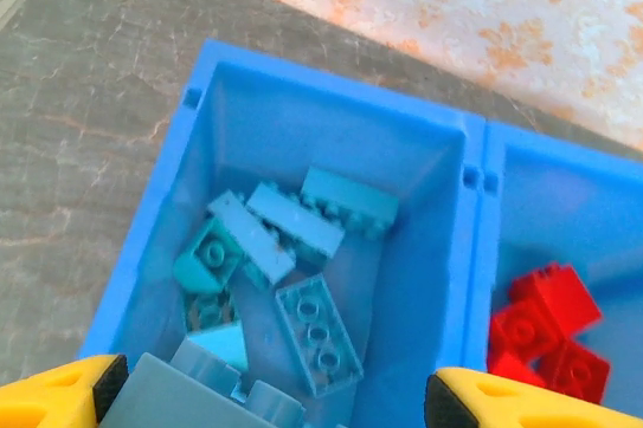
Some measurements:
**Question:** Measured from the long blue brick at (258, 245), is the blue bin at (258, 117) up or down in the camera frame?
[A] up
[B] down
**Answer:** [A]

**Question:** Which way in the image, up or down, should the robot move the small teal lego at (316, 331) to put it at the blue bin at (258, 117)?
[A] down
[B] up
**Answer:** [B]

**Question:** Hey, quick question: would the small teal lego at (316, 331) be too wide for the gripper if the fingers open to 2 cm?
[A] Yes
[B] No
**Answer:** [A]

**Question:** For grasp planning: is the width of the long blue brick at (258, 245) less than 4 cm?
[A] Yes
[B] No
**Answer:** [A]

